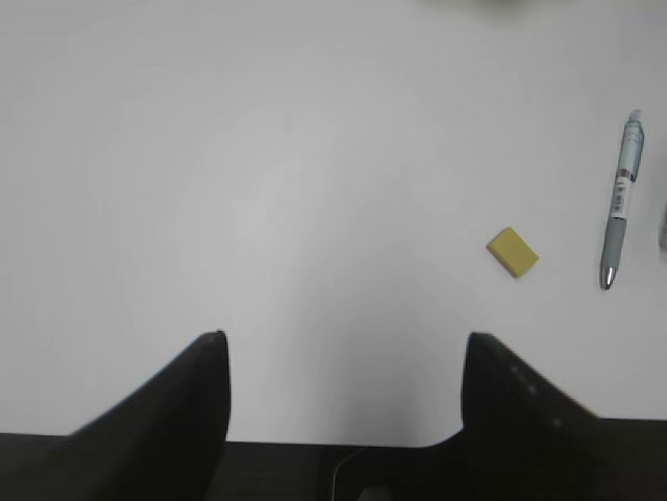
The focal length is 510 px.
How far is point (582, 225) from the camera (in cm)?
39.8
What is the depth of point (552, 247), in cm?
39.4
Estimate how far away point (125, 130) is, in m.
0.402
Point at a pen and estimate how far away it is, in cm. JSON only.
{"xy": [633, 133], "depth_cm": 40.8}
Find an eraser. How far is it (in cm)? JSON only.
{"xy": [508, 245], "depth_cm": 38.2}
